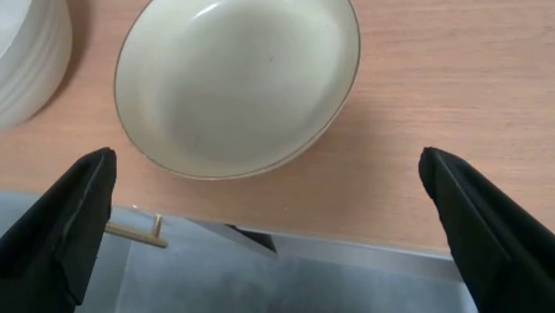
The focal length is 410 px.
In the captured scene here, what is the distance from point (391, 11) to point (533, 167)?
0.13 m

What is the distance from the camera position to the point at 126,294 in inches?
41.53

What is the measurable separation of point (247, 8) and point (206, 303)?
2.889ft

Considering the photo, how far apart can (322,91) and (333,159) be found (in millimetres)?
50

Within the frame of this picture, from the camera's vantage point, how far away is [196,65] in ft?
0.98

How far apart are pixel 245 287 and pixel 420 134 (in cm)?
84.8

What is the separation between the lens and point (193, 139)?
0.884 ft

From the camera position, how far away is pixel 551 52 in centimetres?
24.9

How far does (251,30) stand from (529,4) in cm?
17.6

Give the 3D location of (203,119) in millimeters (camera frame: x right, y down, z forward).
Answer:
(-52, -25, 277)

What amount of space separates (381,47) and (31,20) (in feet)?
0.73

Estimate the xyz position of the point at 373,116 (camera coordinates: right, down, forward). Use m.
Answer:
(0.057, -0.024, 0.254)

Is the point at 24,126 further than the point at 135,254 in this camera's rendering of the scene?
No

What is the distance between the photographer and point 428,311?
36.39 inches

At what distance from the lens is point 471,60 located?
0.843ft

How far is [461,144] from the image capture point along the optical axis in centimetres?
23.6

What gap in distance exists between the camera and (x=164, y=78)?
0.29 m

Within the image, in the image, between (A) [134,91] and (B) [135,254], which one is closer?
(A) [134,91]

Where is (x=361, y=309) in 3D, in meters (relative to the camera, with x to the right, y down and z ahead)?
(0.192, 0.356, 0.948)

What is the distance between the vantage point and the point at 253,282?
1.00 m
